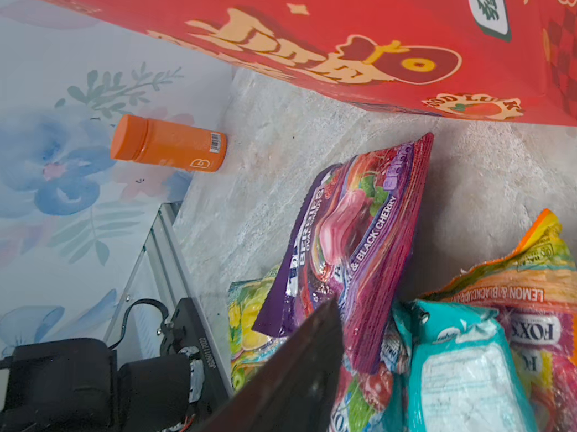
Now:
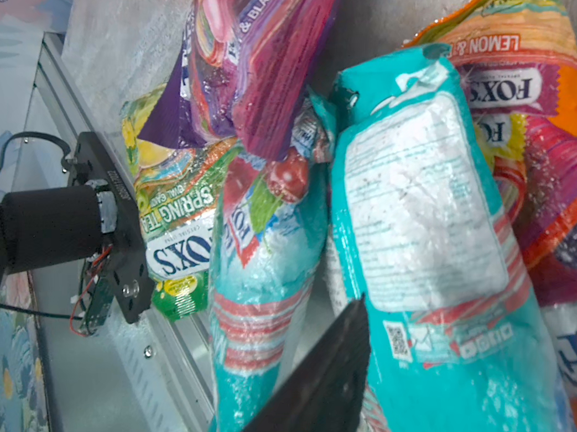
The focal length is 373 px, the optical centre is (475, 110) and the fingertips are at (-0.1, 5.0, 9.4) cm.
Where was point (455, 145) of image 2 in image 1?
[503, 383]
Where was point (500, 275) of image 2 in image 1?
out of view
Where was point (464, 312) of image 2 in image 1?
out of view
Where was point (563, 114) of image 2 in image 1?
out of view
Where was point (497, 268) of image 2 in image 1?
out of view
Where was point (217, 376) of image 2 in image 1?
out of view
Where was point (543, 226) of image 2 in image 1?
out of view
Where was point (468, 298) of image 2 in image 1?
out of view
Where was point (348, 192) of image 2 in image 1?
[423, 406]
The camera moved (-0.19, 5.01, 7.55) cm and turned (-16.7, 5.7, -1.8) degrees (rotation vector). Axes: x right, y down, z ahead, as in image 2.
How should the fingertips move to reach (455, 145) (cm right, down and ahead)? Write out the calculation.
Match in image 1: (503, 383)
Lens distortion: small, but non-square pixels can throw off triangulation
Depth: about 10.9 cm
Right of the camera = (x - centre x) * depth / focal length = (455 - 475) * 10.9 / 373 = -0.6 cm
Down from the camera = (y - centre y) * depth / focal length = (145 - 110) * 10.9 / 373 = 1.0 cm
Offset = (right, down, depth) - fingertips = (-0.6, 1.0, 10.9) - (-0.1, 5.0, 9.4) = (-0.5, -4.0, 1.5) cm
Between the fingers? no
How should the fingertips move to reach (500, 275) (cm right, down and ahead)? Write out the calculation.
Match in image 1: out of view, so can't triangulate
Depth: about 10.8 cm
Right of the camera: about 0.7 cm
Down from the camera: about 4.5 cm
Offset = (right, down, depth) - fingertips = (0.7, 4.5, 10.8) - (-0.1, 5.0, 9.4) = (0.8, -0.5, 1.4) cm
Between the fingers? maybe
